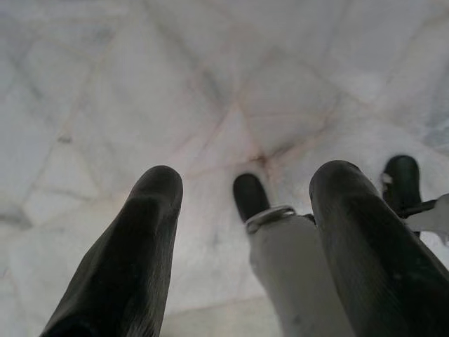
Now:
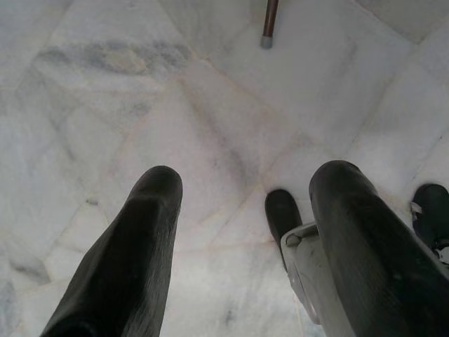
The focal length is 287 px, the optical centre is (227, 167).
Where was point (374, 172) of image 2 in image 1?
[349, 80]
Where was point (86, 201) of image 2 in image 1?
[59, 139]
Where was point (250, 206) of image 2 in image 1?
[228, 126]
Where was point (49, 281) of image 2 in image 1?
[31, 226]
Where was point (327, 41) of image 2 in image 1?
out of view
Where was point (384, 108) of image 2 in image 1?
[356, 12]
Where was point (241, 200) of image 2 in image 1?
[218, 122]
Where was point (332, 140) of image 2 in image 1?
[305, 50]
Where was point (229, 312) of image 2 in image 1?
[216, 235]
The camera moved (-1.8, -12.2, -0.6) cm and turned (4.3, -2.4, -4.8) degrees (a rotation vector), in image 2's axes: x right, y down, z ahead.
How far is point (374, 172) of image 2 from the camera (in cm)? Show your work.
Same point in image 1: (349, 80)
Lens distortion: small
Without the rotation = (349, 80) rotated by (-4.3, 2.4, 4.8) degrees = (367, 113)
Shift in y = 113 − 172 = -59 px
Pixels from centre = 113 − 167 = -54 px
Depth = (focal length × move down − pixels from centre × move ahead) ÷ shift = (287 × (-12.2) − (-54) × (-0.6)) ÷ (-59) = (-3501.4 − 32.4) ÷ (-59) = -3533.8 ÷ (-59) = 59.9 cm
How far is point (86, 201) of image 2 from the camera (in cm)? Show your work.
Same point in image 1: (59, 139)
Lens distortion: small
Without the rotation = (59, 139) rotated by (-4.3, 2.4, 4.8) degrees = (78, 148)
Shift in y = 148 − 201 = -53 px
Pixels from centre = 148 − 167 = -19 px
Depth = (focal length × move down − pixels from centre × move ahead) ÷ shift = (287 × (-12.2) − (-19) × (-0.6)) ÷ (-53) = (-3501.4 − 11.4) ÷ (-53) = -3512.8 ÷ (-53) = 66.3 cm
